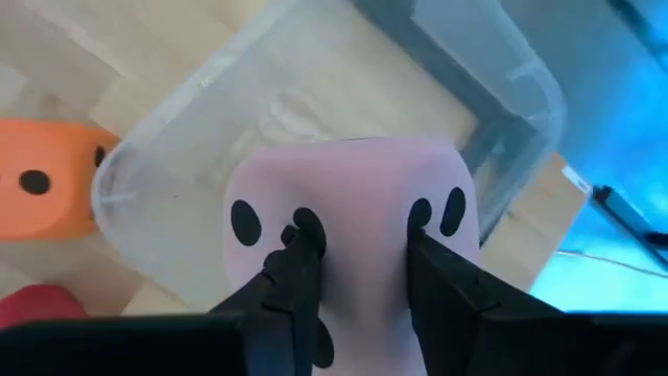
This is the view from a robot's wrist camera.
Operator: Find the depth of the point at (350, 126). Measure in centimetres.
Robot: 34.4
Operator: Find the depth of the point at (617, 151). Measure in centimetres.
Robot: 153.4
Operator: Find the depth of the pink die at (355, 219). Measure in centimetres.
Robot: 8.9
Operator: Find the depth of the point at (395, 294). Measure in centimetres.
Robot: 9.3
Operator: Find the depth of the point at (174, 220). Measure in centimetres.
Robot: 31.0
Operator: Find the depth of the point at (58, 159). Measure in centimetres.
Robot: 21.7
